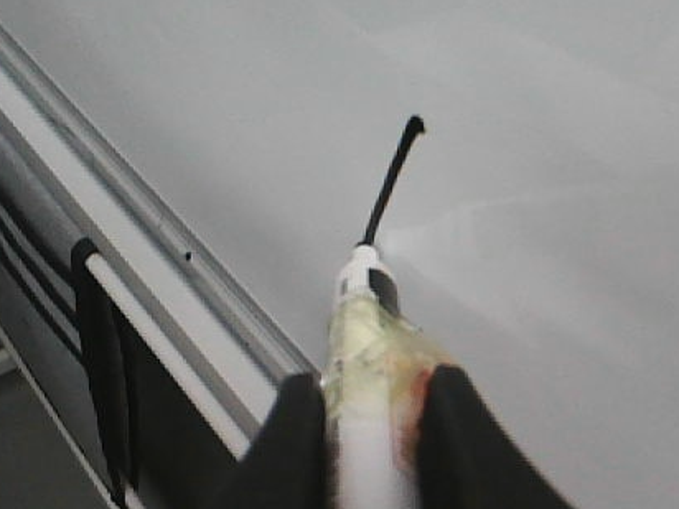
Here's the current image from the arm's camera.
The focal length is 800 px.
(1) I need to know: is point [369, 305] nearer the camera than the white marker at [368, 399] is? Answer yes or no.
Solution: No.
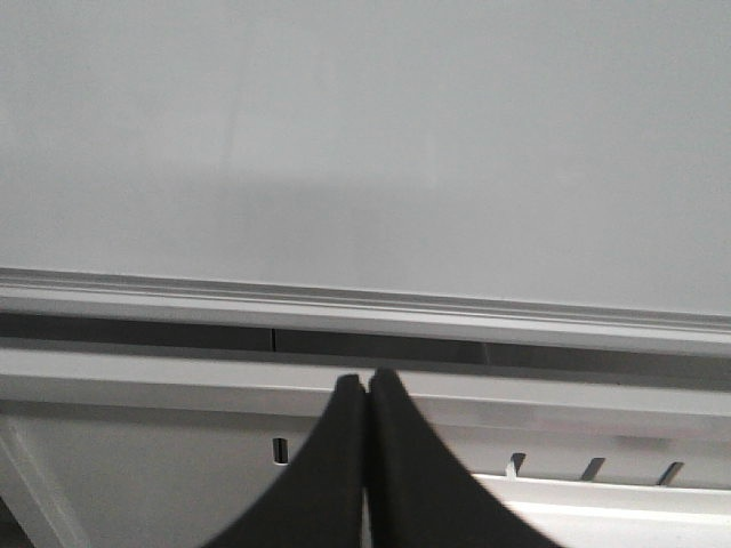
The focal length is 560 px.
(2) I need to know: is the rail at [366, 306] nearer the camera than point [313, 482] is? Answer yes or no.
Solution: No.
